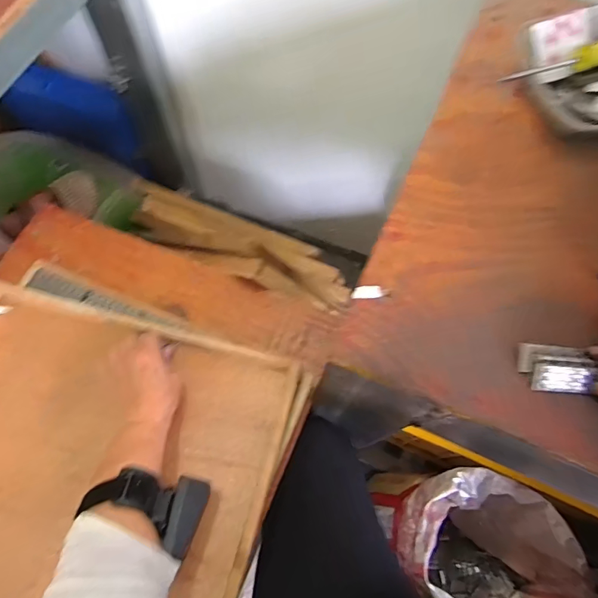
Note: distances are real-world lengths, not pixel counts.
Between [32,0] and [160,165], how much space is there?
19.52 inches

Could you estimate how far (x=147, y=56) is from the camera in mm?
777

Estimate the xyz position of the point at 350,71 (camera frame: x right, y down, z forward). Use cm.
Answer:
(8.6, -39.1, 75.2)

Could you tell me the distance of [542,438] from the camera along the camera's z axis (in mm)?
315

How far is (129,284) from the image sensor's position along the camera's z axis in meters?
0.600

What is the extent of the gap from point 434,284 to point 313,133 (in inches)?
22.64

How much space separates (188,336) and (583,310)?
383 mm

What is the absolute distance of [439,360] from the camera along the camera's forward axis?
32.6 cm

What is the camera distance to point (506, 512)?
2.321 feet

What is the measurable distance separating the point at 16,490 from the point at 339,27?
2.599ft

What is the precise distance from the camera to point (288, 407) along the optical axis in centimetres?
46.4

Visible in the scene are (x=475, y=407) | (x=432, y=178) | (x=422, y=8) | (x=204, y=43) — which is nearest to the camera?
(x=475, y=407)

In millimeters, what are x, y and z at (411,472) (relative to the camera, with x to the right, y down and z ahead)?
(214, 333, 815)

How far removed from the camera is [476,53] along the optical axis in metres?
0.480

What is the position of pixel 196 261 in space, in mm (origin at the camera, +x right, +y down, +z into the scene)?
(-153, -55, 626)

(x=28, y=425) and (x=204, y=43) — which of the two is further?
(x=204, y=43)

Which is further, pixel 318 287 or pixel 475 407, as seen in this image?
pixel 318 287

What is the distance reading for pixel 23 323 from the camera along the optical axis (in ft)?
1.661

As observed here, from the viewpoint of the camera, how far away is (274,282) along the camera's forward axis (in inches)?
23.45

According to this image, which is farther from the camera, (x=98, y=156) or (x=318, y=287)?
(x=98, y=156)

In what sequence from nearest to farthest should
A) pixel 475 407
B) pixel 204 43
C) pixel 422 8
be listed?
pixel 475 407 < pixel 422 8 < pixel 204 43

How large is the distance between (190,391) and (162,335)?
2.82 inches

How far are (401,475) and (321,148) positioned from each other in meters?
0.653
